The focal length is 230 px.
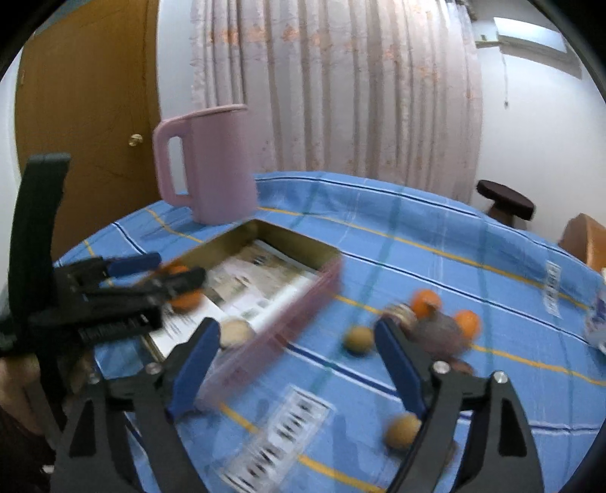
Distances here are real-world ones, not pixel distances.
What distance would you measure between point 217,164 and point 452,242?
40.2 centimetres

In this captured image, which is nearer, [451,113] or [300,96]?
[300,96]

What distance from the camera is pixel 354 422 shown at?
5.34 inches

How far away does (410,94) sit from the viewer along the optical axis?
107.1 centimetres

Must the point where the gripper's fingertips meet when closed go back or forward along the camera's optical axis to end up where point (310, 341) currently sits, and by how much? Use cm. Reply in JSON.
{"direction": "forward", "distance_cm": 7.3}

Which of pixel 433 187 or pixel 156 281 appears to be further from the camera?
pixel 433 187

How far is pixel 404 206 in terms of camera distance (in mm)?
342

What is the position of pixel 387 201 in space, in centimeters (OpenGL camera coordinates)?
(15.3, 9.7, -35.7)

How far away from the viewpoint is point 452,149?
4.943 feet

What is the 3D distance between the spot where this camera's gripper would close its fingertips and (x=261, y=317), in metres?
0.105

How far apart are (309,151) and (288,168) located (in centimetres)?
15.8

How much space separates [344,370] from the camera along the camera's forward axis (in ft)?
0.574

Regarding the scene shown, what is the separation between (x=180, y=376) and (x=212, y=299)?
188 millimetres

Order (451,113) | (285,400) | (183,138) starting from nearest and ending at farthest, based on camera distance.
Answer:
1. (285,400)
2. (183,138)
3. (451,113)

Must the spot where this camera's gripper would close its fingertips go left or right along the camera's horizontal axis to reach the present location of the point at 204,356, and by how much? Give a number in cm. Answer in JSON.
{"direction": "left", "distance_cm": 4.1}

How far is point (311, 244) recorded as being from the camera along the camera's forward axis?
0.861ft

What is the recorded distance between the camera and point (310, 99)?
94.2 centimetres

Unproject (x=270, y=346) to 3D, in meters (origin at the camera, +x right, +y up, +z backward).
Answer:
(-0.020, -0.067, -0.171)

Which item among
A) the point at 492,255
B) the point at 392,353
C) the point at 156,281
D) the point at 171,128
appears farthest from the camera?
the point at 171,128

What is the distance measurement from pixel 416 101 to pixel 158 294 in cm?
173.4

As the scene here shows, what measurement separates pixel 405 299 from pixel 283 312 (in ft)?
0.482

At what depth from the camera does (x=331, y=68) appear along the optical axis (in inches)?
35.21

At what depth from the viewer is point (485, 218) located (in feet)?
0.907

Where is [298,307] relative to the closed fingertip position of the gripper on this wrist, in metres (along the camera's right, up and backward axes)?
(0.001, -0.002, -0.055)

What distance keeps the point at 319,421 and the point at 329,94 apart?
1.312 meters

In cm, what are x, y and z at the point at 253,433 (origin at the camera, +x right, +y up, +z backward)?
(-3.1, -12.5, -13.1)

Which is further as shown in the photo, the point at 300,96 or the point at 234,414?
the point at 300,96
